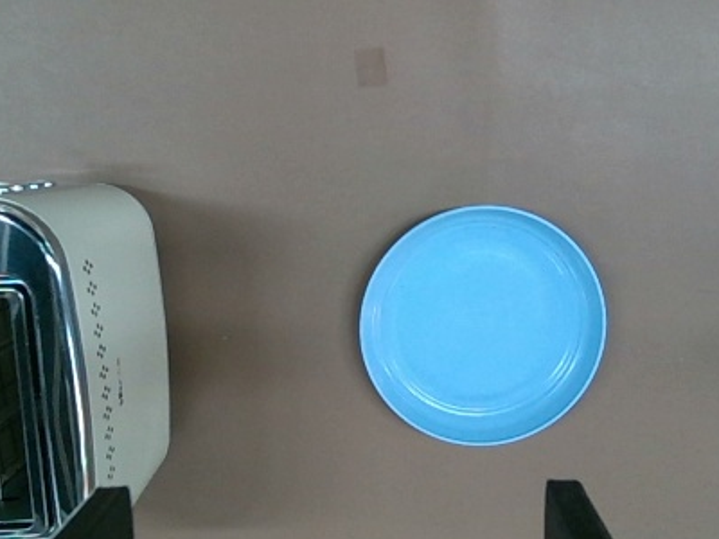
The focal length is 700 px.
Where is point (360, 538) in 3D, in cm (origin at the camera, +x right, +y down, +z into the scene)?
(0.1, 23.3, 61.7)

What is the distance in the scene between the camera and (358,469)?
0.605m

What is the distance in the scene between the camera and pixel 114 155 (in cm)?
55.8

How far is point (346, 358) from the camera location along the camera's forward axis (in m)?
0.587

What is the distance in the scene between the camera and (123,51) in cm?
54.3

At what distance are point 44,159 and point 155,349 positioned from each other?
17.8 cm

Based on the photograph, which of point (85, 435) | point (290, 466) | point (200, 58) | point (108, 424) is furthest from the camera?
point (290, 466)

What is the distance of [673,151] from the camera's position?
55.2cm

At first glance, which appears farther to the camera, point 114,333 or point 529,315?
point 529,315

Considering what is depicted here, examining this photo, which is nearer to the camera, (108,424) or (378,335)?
(108,424)

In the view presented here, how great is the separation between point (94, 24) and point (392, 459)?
0.428m

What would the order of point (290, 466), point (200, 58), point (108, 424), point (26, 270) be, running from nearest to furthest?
point (26, 270) → point (108, 424) → point (200, 58) → point (290, 466)

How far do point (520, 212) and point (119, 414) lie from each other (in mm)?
323

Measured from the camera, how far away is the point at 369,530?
61.5 cm

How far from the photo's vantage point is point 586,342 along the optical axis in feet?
1.858

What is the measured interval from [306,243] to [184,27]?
0.194 metres

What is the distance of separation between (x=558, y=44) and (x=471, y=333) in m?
0.243

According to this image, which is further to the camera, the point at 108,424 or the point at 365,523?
the point at 365,523

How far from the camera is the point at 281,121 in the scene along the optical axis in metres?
0.552

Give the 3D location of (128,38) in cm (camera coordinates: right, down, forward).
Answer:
(-18.0, -18.1, 54.1)

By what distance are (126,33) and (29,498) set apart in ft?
1.117

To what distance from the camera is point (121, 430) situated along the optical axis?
18.27 inches

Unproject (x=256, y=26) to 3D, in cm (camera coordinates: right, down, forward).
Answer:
(-8.0, -19.0, 53.8)
